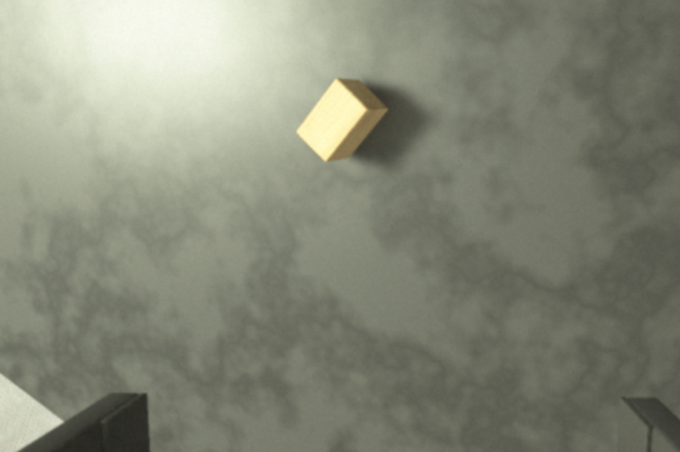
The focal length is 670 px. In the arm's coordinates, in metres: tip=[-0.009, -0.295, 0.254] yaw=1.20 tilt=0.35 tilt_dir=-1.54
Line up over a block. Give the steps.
Block: at (342, 120)
Where the gripper would land: (540, 246)
Gap right in the picture ≈ -0.098 m
Gap up in the picture ≈ 0.062 m
Picture right, in the arm's axes = (cos(yaw), sin(yaw)) = (cos(1.20), sin(1.20)) = (0.362, 0.932)
Picture up, in the arm's axes = (-sin(yaw), cos(yaw)) = (-0.932, 0.362)
Move = gap right * picture right + gap up * picture up = -0.098 * (0.362, 0.932) + 0.062 * (-0.932, 0.362) = (-0.093, -0.069) m
Target = tip + move = (-0.009, -0.295) + (-0.093, -0.069) = (-0.102, -0.364) m
Length of the move = sqrt((-0.093)^2 + (-0.069)^2) = 0.116 m
Already lined up (within 0.02 m)? 0.116 >= 0.02, so no
